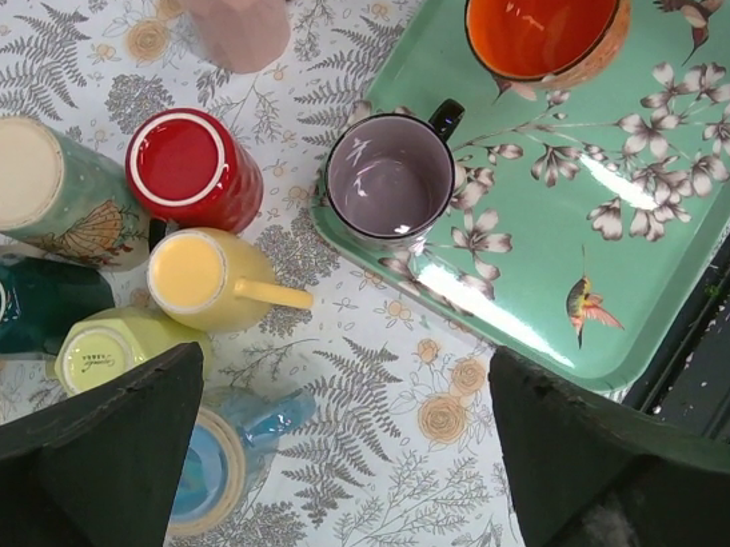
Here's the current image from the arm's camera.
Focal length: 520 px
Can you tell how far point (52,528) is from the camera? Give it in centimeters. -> 7.2cm
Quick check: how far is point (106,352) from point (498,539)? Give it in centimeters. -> 33.3cm
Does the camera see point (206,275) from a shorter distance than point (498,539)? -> yes
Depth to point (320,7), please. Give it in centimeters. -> 47.3cm
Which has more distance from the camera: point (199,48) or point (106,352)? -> point (199,48)
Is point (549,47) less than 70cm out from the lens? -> yes
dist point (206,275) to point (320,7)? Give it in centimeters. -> 28.2cm
